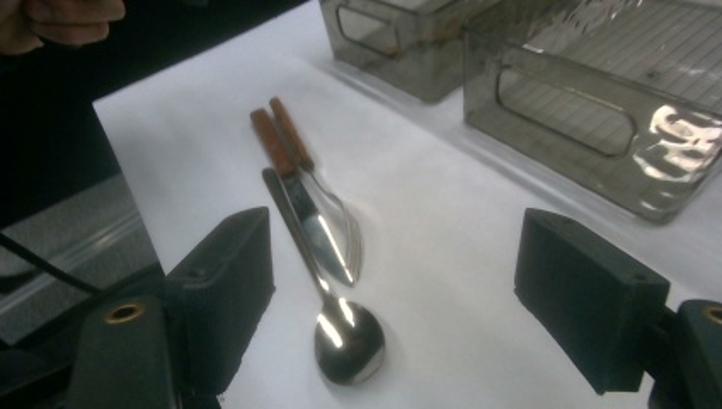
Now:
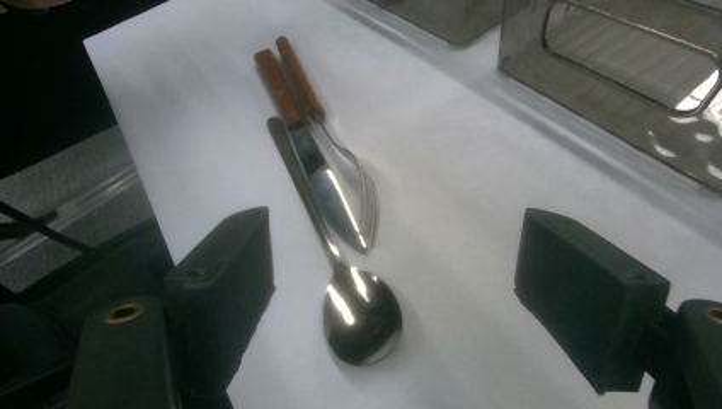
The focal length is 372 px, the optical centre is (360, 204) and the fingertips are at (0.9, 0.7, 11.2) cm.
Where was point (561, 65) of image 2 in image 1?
[514, 119]
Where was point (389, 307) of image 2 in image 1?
[372, 331]
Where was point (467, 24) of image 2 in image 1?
[435, 85]
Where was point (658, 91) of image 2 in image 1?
[593, 140]
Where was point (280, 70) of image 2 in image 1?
[273, 127]
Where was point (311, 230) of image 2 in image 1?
[303, 267]
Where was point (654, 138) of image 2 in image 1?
[596, 178]
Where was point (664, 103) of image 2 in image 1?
[600, 150]
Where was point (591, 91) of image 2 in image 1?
[542, 139]
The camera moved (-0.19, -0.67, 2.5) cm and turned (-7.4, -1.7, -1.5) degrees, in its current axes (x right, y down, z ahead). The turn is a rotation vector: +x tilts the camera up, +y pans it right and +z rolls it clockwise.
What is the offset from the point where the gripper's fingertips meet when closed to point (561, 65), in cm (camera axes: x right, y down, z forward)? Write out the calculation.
Match in image 1: (514, 119)
Lens distortion: small
Without the rotation = (514, 119) rotated by (7.4, 1.7, 1.5) degrees = (536, 70)
Parallax in x = 536 − 561 = -25 px
Pixels from centre = 536 − 360 = 176 px
Depth = (focal length × move right − pixels from centre × move ahead) ÷ parallax = (372 × (-0.19) − 176 × 2.5) ÷ (-25) = (-70.68 − 440) ÷ (-25) = -510.68 ÷ (-25) = 20.4 cm
Right of the camera = (x − centre x) × depth ÷ focal length = (561 − 360) × 20.4 ÷ 372 = 11.0 cm
Down from the camera = (y − centre y) × depth ÷ focal length = (65 − 204) × 20.4 ÷ 372 = -7.6 cm
From the fingertips = (right, down, depth) − fingertips = (11.0, -7.6, 20.4) − (0.9, 0.7, 11.2) = (10.1, -8.3, 9.2) cm
If I closed now, would that point be between the fingertips? no
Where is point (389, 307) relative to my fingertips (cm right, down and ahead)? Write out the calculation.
Match in image 1: (372, 331)
Lens distortion: small
Without the rotation = (372, 331) rotated by (7.4, 1.7, 1.5) degrees = (380, 280)
Parallax in y = 280 − 307 = -27 px
Pixels from centre = 280 − 204 = 76 px
Depth = (focal length × move down − pixels from centre × move ahead) ÷ parallax = (372 × (-0.67) − 76 × 2.5) ÷ (-27) = (-249.24 − 190) ÷ (-27) = -439.24 ÷ (-27) = 16.3 cm
Right of the camera = (x − centre x) × depth ÷ focal length = (389 − 360) × 16.3 ÷ 372 = 1.3 cm
Down from the camera = (y − centre y) × depth ÷ focal length = (307 − 204) × 16.3 ÷ 372 = 4.5 cm
From the fingertips = (right, down, depth) − fingertips = (1.3, 4.5, 16.3) − (0.9, 0.7, 11.2) = (0.4, 3.8, 5.1) cm
If I closed now, would that point be between the fingertips? no
